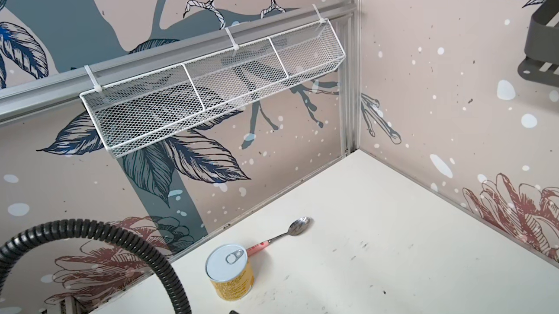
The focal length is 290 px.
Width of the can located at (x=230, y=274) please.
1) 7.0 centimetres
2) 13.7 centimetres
1

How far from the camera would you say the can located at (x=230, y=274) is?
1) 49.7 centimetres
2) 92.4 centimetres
1

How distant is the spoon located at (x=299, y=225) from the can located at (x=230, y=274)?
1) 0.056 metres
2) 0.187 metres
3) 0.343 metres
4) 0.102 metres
2

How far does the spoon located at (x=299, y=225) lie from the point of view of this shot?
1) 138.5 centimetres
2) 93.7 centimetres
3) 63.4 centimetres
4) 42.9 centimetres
3

